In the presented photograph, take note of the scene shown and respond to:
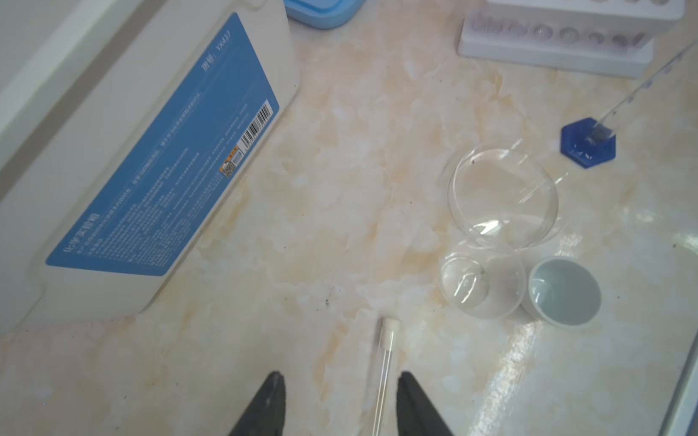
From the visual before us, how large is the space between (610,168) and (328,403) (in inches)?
11.61

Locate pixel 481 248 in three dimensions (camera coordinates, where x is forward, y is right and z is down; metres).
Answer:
(0.241, 0.110, 0.024)

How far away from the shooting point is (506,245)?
0.787 feet

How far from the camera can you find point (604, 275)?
227mm

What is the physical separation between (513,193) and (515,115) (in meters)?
0.072

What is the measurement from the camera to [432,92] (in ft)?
0.938

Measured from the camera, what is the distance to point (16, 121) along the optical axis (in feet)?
0.347

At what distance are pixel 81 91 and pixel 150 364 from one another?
0.218 m

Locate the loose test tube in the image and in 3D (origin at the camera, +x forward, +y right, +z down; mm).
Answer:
[384,359], at (226, 27, 105)

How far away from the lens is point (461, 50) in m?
0.290

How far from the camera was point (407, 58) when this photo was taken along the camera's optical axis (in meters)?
0.299

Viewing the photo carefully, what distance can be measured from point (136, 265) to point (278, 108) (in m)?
0.175

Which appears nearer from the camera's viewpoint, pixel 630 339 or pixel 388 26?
pixel 630 339

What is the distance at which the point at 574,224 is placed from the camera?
23.9cm

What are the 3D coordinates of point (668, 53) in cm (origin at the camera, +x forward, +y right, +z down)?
(27.1, 28.6, -13.8)

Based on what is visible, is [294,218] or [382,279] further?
[294,218]

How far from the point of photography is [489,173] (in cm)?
25.8

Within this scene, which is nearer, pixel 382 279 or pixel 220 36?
pixel 220 36
